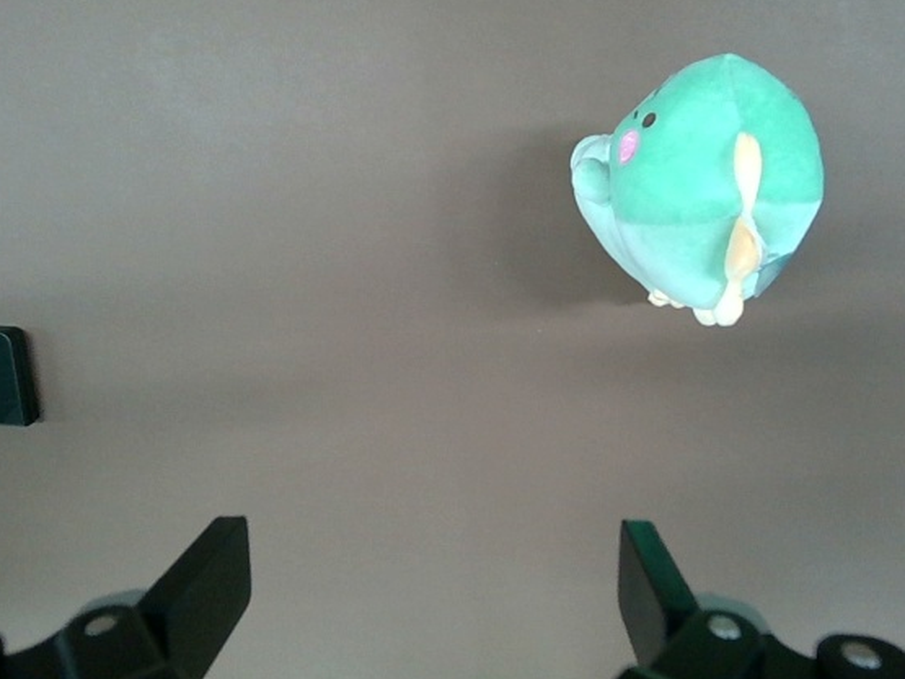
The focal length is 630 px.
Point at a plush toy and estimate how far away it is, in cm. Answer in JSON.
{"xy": [700, 196], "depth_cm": 29.3}
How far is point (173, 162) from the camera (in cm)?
47.6
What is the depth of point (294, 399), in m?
0.521
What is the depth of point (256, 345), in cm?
51.0
